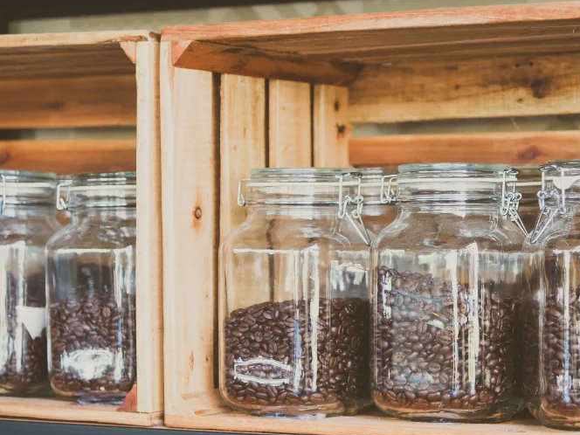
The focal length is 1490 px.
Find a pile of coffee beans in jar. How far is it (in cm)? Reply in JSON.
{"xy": [444, 349], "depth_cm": 120.7}
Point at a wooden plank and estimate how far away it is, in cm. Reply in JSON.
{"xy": [449, 31], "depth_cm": 122.3}
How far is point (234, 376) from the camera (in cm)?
126.2
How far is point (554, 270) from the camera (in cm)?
119.4
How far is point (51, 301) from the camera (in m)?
1.356
